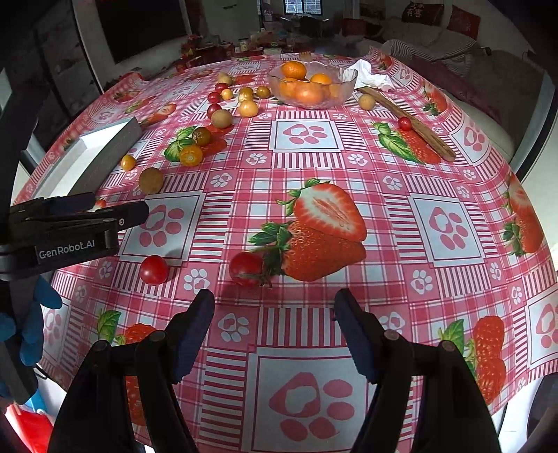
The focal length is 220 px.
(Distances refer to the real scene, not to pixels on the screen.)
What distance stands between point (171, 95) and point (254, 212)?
0.410m

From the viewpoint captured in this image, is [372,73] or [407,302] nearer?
[407,302]

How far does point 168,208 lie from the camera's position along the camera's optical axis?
17.5cm

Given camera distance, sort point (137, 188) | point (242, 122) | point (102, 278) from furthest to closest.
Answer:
point (242, 122)
point (137, 188)
point (102, 278)

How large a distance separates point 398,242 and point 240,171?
0.484 ft

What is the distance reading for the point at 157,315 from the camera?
0.414 ft

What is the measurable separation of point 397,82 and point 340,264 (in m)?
0.445

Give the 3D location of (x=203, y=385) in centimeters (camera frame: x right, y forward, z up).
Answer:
(-4.2, 10.1, -8.8)

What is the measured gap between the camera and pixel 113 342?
0.114 meters

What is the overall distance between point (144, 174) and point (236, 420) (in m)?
0.211

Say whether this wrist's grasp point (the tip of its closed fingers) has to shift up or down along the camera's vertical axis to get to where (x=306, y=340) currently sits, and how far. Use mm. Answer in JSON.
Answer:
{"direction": "down", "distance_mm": 23}

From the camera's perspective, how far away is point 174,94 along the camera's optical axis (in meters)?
0.354

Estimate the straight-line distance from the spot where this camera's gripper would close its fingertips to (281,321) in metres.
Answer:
0.016

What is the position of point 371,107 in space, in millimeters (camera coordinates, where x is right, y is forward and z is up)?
(139, 240, 185)

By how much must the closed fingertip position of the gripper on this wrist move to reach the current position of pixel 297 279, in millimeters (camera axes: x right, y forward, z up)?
(14, 4, 11)

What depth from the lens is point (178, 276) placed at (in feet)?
0.460

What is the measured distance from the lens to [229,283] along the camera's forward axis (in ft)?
0.445

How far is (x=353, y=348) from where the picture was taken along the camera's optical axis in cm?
8.4

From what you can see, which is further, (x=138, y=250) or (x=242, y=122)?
(x=242, y=122)

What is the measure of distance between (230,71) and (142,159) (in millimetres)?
365

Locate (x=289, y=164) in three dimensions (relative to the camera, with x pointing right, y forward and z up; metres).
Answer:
(0.015, 0.191, 0.069)

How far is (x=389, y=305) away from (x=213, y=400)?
12.3 cm

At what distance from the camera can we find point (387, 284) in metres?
0.125

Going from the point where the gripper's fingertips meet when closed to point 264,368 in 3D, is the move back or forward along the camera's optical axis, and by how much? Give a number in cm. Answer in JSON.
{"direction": "back", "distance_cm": 2.3}

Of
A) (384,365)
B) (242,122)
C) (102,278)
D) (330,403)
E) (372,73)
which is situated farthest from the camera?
(372,73)

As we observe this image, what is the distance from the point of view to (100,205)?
0.633 ft

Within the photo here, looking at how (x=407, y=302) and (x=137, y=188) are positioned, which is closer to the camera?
(x=407, y=302)
